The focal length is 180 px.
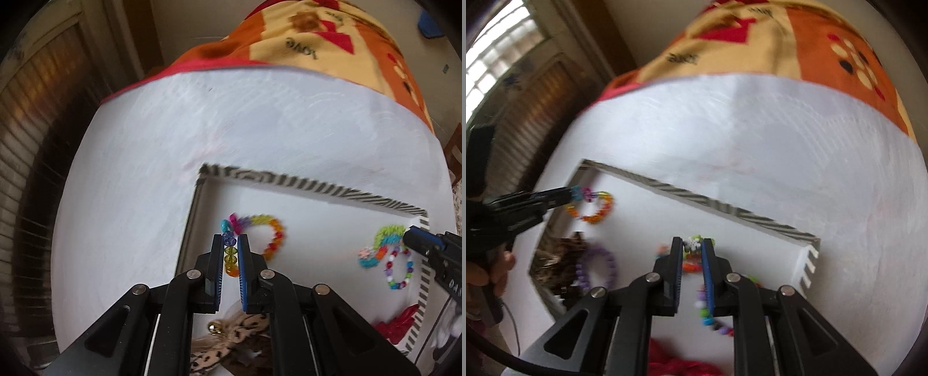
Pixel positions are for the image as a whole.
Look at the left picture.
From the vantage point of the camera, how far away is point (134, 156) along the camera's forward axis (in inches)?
7.39

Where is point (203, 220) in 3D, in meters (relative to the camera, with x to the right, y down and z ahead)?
(-0.027, 0.026, 0.168)

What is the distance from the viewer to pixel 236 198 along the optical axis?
0.584 ft

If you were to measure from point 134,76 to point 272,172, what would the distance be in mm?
521

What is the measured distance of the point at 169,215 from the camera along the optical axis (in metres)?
0.173

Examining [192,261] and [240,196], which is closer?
[192,261]

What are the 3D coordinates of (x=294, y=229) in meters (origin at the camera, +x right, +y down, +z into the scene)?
(0.063, 0.036, 0.168)

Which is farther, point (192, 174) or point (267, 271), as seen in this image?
point (192, 174)

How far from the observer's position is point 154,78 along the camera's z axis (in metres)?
0.190

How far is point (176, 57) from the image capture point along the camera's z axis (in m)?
0.440

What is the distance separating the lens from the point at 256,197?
17.9cm

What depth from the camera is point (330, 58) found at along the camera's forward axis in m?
0.180

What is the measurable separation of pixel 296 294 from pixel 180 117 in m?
0.199

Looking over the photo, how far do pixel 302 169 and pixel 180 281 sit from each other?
6.19 inches

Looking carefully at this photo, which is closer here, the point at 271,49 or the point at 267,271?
the point at 267,271

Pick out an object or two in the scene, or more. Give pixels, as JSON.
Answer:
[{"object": "crystal bead bracelet", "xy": [271, 234]}, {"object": "round multicoloured bead bracelet", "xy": [400, 272]}, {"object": "red bow", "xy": [401, 321]}, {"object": "orange blanket", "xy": [318, 34]}]

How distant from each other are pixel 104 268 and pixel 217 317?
0.132 m

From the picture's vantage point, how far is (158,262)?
155mm
